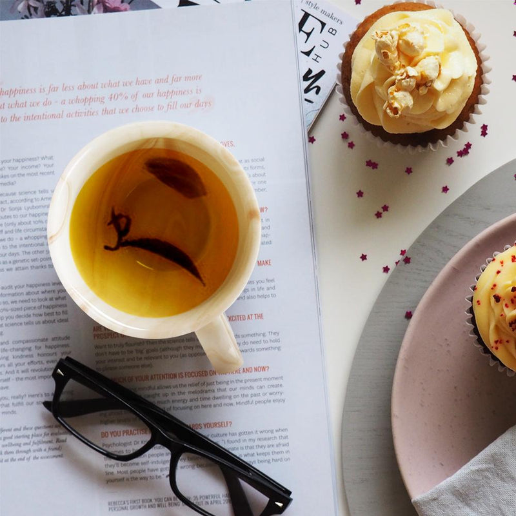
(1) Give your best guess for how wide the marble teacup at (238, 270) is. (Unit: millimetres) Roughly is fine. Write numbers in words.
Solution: Ninety-five millimetres
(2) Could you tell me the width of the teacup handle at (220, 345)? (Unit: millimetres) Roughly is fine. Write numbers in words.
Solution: Fifteen millimetres
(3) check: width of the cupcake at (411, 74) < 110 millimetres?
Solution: Yes
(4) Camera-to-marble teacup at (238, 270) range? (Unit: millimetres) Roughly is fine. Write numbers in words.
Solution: Four hundred thirteen millimetres
